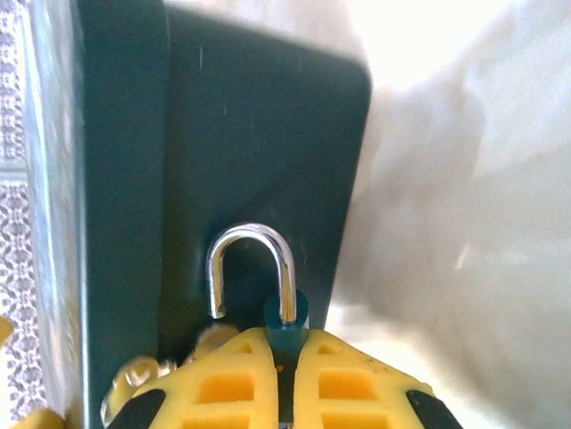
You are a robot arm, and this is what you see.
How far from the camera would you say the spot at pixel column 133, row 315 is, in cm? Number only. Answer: 7.6
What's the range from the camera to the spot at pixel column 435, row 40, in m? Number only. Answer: 0.085
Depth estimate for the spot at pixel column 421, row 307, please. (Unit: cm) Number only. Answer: 9.3
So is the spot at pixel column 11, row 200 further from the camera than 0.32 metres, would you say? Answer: Yep
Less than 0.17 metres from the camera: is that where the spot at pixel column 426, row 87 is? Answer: Yep
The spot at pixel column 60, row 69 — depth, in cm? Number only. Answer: 6.7
